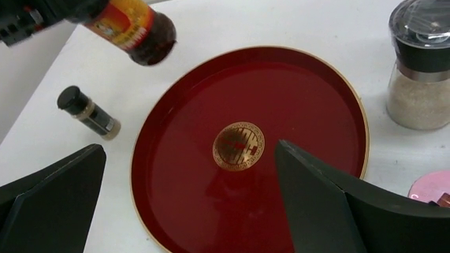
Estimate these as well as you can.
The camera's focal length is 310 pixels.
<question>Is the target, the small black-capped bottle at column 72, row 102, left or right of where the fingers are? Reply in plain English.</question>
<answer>My answer: left.</answer>
